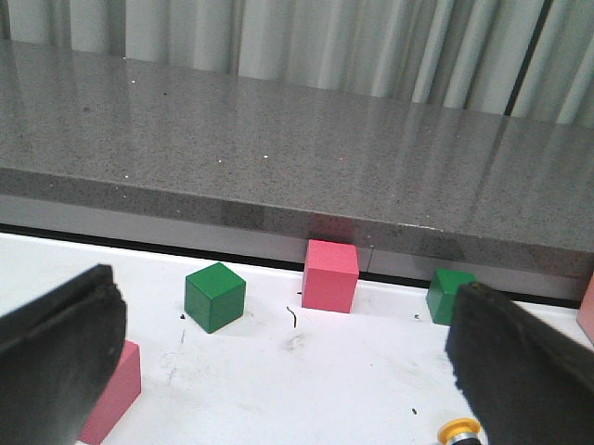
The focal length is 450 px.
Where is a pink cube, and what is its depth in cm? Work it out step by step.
Position in the image: (330, 275)
Opposite edges: (326, 310), (335, 243)
Apparent span = sqrt((335 - 326)**2 + (310 - 243)**2) = 68 px
Physical span ~ 8.2 cm
Depth = focal length * physical span / apparent span = 450 * 8.2 / 68 = 54.3 cm
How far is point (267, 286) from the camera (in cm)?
57.6
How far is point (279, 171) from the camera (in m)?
0.659
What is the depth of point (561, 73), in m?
1.111
